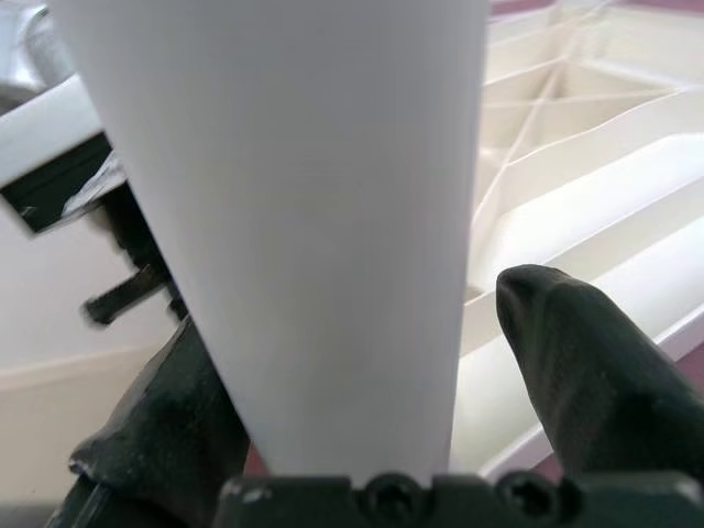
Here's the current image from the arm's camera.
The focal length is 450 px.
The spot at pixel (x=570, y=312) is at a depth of 3 in.
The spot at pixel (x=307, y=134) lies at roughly 3 in from the camera.
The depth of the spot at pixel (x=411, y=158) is 3 in.
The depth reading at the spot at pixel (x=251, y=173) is 3 in.
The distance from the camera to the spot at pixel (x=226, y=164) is 3 in.
